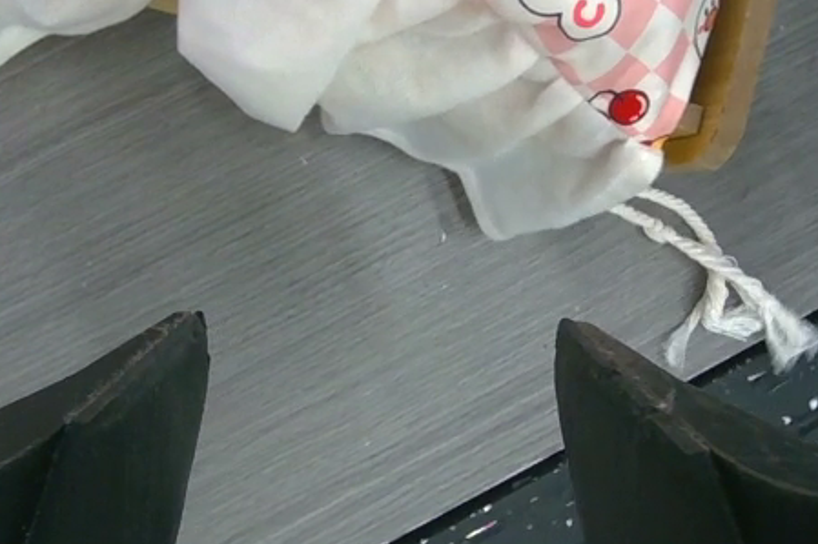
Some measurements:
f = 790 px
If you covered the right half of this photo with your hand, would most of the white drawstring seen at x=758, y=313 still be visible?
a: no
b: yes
a
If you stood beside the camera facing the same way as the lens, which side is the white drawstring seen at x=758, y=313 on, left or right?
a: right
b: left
a
